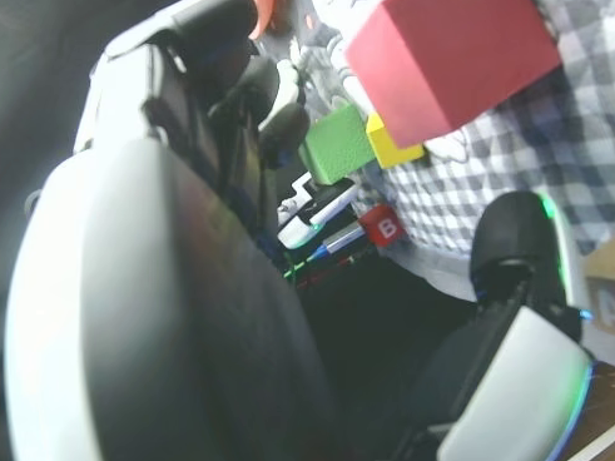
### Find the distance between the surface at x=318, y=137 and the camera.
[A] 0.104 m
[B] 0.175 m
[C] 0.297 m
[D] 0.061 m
[C]

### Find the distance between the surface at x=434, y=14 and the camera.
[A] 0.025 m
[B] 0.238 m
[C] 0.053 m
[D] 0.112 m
[D]

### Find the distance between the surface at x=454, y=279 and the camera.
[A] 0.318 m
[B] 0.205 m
[A]

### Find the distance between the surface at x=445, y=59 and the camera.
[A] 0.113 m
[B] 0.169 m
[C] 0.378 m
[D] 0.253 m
[A]

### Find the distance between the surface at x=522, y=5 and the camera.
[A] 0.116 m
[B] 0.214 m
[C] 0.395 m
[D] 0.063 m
[A]

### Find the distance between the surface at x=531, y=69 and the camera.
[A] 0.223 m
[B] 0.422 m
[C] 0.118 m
[C]

